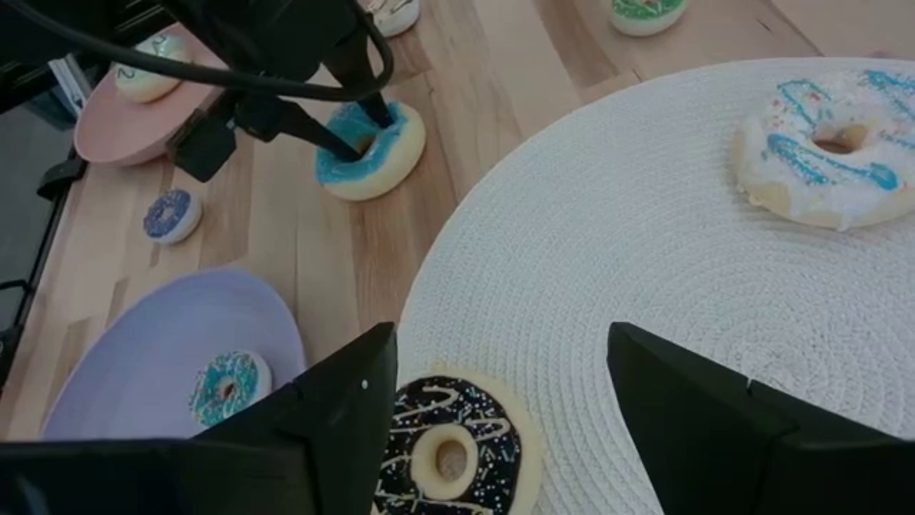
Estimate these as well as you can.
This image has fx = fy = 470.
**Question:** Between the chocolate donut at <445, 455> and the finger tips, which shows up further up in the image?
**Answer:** The finger tips.

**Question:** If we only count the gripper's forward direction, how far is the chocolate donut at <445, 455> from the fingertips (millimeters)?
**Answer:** Approx. 71 millimeters.

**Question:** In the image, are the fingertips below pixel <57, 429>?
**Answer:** No.

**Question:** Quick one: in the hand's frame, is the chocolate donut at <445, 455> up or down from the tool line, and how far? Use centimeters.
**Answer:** Down: 9.9 centimeters.

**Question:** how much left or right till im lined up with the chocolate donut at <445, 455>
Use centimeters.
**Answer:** Left: 1.7 centimeters.

